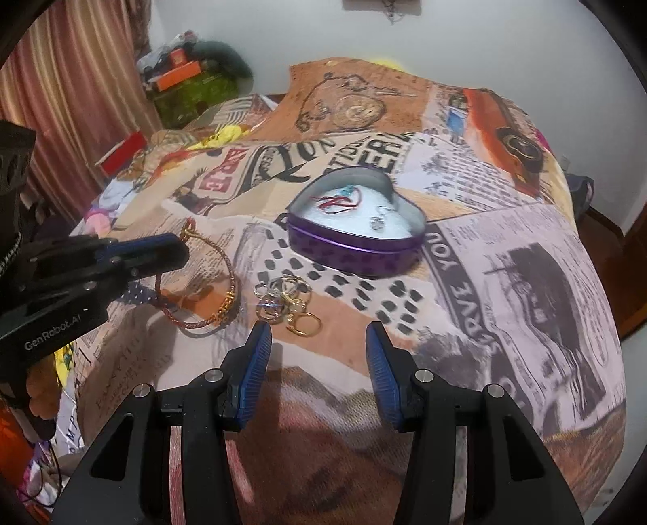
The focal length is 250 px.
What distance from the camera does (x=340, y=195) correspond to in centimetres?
20.3

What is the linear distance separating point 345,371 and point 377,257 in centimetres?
7.7

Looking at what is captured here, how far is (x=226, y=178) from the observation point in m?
0.288

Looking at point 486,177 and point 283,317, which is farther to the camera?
point 486,177

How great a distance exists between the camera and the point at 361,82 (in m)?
0.506

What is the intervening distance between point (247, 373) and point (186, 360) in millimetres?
73

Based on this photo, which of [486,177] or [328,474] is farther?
[486,177]

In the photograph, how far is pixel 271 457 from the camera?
0.084 m

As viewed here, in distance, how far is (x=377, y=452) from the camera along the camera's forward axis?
84mm

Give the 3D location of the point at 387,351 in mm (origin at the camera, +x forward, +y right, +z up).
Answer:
(93, 29, -34)

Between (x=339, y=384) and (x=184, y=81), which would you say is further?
(x=184, y=81)

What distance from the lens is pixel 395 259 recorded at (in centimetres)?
16.5

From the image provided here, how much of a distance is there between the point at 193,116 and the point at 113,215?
101.9 cm

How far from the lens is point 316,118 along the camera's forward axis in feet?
1.666

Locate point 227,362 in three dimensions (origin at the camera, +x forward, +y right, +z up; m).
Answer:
(0.087, -0.034, -0.037)

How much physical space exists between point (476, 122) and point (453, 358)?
647mm

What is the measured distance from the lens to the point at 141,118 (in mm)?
1210

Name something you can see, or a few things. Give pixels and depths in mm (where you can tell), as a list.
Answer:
- curtain (81, 80)
- green box (189, 89): 1077 mm
- bracelet (227, 300)
